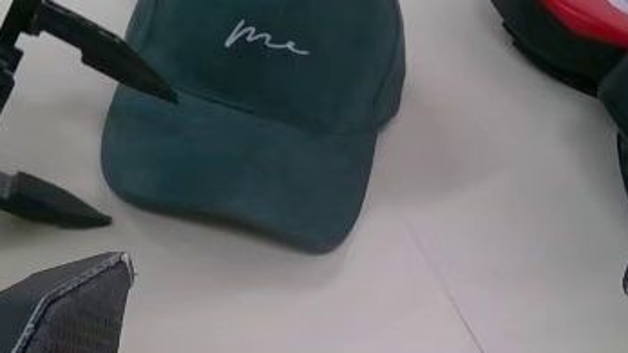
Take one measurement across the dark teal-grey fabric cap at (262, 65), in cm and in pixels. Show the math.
Real span ≈ 19.2 cm
Opposite edges: (129, 31), (399, 100)
Span in the image = √((399 − 129)² + (100 − 31)²) = 279 px
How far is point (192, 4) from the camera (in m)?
0.410
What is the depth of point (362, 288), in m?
0.403
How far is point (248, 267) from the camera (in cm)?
38.8
